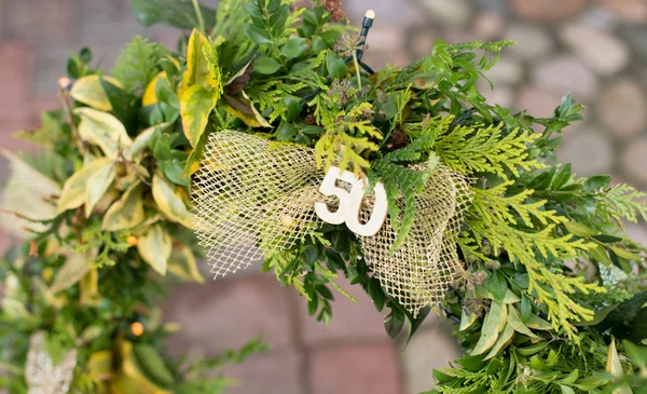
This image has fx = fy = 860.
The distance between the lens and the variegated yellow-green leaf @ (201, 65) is 25.8 inches.
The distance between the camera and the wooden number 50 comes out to 23.3 inches.
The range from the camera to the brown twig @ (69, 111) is 29.1 inches.
